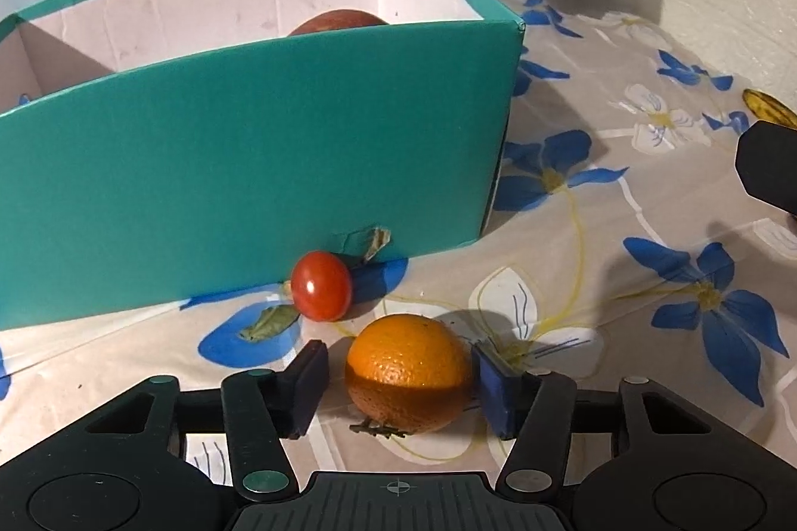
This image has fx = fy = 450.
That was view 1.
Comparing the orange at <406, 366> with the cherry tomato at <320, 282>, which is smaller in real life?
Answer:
cherry tomato
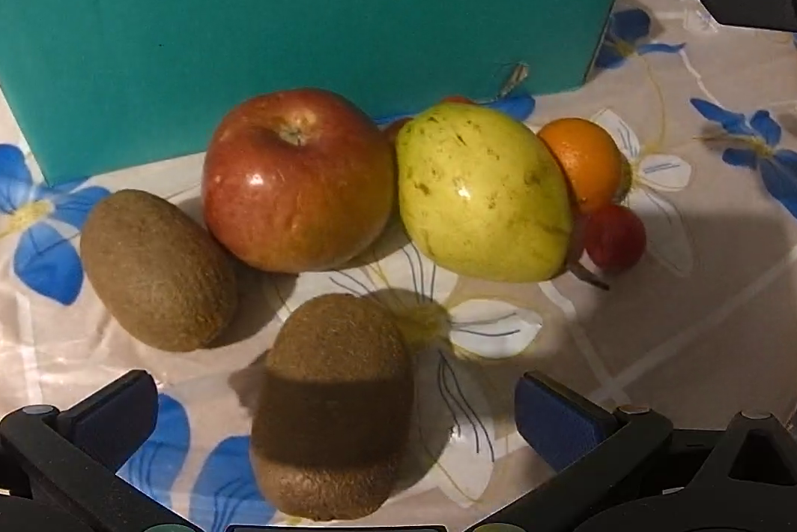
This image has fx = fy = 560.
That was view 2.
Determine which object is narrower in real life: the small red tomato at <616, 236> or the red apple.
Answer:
small red tomato
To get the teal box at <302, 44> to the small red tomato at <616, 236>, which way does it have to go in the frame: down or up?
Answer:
down
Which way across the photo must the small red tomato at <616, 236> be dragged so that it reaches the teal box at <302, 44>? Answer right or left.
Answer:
left
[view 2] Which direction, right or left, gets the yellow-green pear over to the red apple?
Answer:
left
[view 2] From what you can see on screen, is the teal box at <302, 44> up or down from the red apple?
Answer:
up
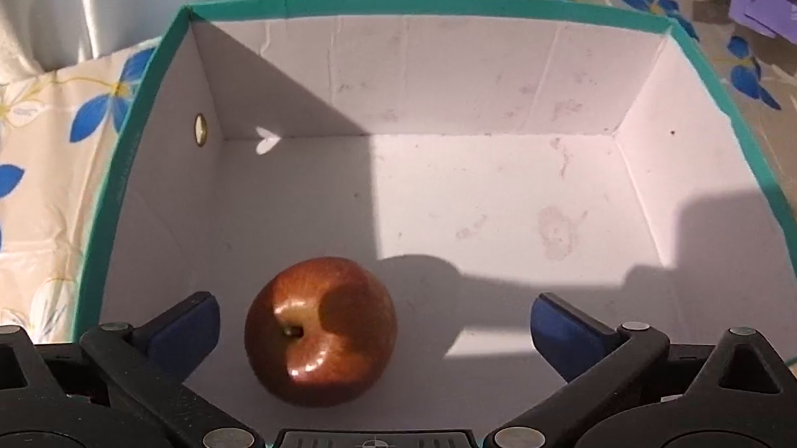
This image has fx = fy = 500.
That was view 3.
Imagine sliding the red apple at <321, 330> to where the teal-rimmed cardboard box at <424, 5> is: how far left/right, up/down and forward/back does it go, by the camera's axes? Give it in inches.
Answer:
right: 1.9 / up: 5.9 / forward: 2.2
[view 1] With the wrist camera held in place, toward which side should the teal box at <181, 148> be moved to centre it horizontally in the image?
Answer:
right
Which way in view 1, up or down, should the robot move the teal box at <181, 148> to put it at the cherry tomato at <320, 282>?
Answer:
down
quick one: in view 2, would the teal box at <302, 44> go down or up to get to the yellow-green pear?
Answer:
down
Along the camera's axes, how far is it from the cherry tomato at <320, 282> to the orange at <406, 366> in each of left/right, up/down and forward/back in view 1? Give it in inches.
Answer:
right: 1.2 / down: 0.8 / back: 1.6
